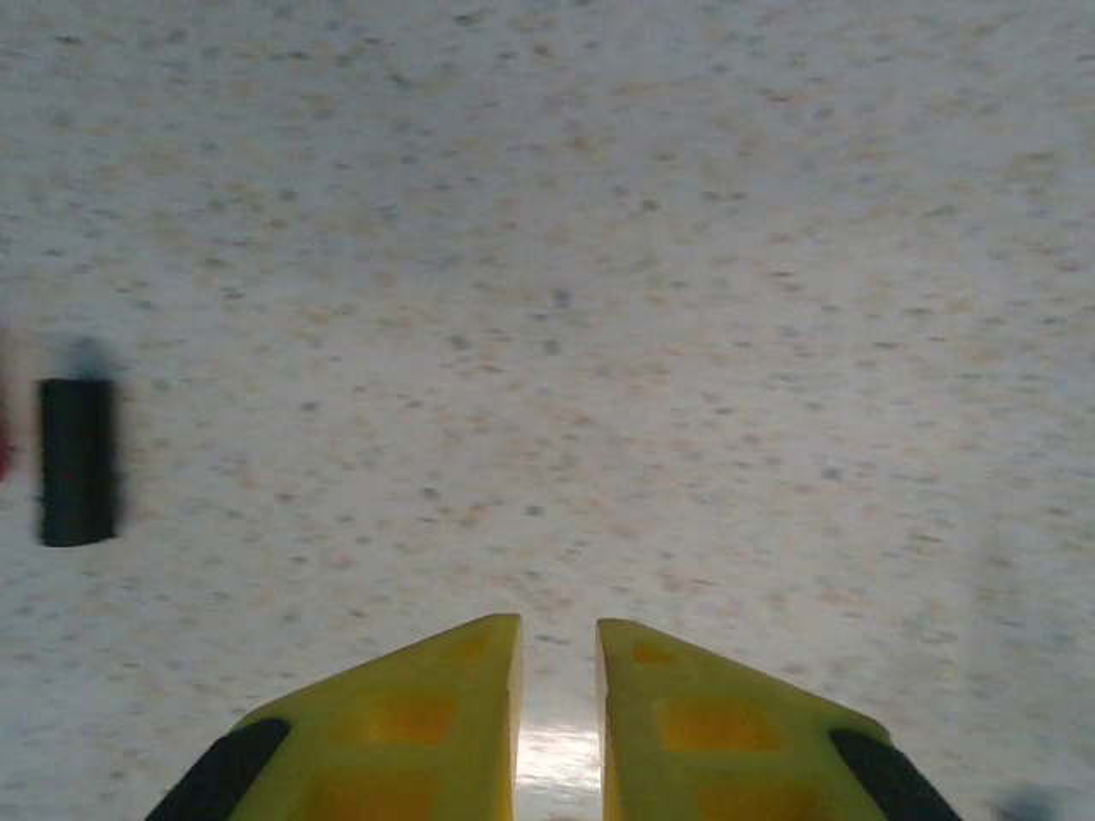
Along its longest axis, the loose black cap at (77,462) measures 3.8 centimeters.
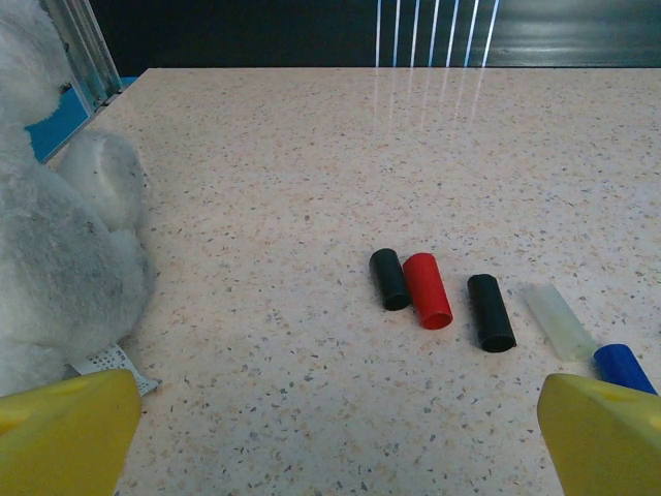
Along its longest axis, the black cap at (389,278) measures 3.3 centimeters.
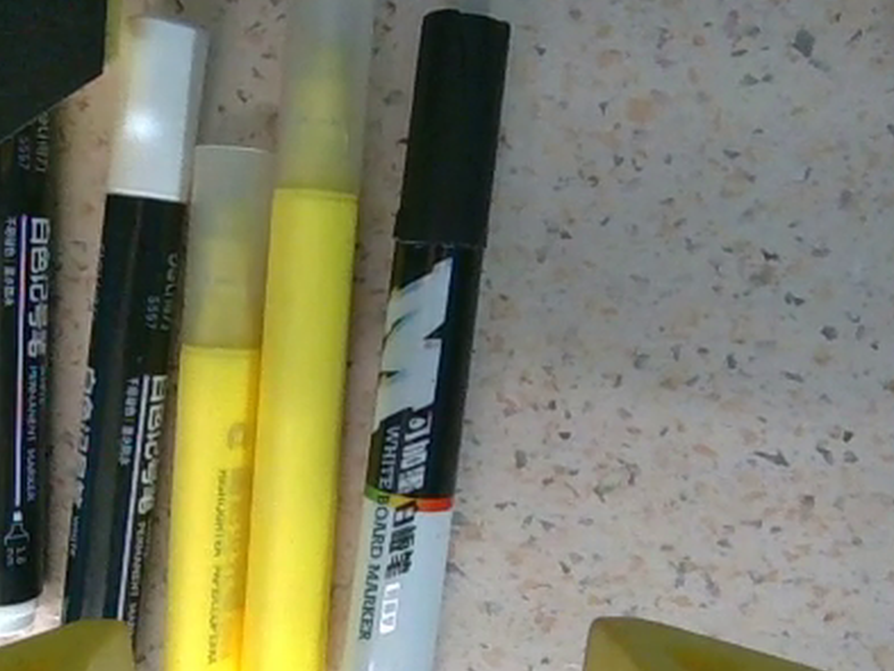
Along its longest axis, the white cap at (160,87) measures 3.1 centimeters.
